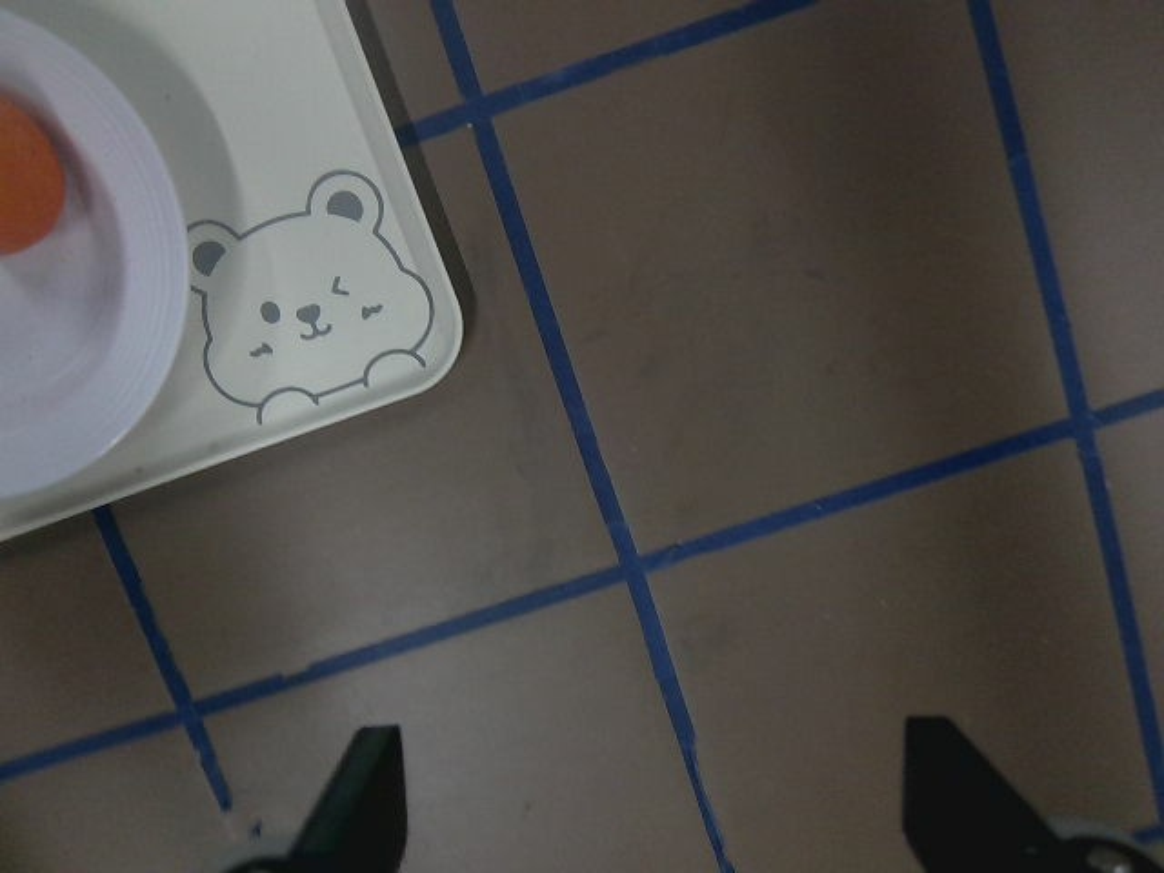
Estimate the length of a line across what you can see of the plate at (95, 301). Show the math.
True span ≈ 18.3 cm
Edge pixels: (94, 68), (94, 461)
Apparent span = 461 - 68 = 393 px
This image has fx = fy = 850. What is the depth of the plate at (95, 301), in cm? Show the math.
Distance from the camera = focal length × true span / apparent span = 850 × 18.3 / 393 = 39.6 cm
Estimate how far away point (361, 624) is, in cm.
43.2
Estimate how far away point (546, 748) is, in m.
0.445
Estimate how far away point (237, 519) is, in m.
0.423
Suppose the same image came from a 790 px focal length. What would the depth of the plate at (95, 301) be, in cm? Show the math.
Distance from the camera = focal length × true span / apparent span = 790 × 18.3 / 393 = 36.8 cm
